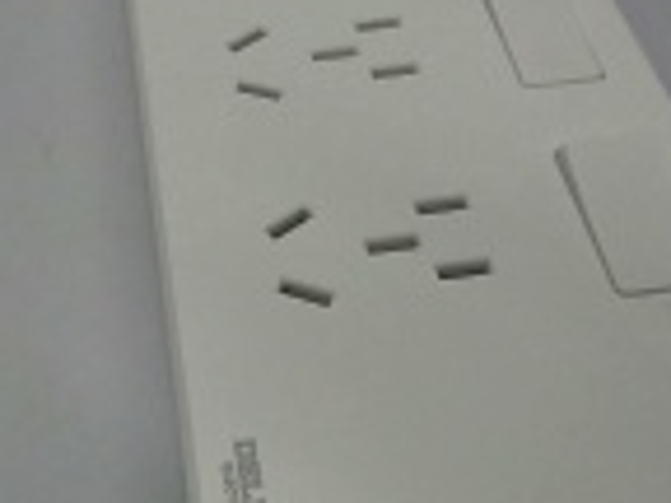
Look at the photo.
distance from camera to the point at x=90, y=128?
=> 206 millimetres.
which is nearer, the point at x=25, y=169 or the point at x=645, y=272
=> The point at x=645, y=272 is nearer the lens.
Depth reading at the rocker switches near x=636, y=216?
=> Approximately 161 millimetres.
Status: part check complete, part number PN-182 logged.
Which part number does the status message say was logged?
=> PN-182
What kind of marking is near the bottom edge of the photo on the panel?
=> There is small, blurry dark lettering printed sideways on the panel.
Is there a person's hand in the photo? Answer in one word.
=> No
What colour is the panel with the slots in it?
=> Off-white or light grey
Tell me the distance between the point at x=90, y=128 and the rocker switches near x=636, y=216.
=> Approximately 106 millimetres.
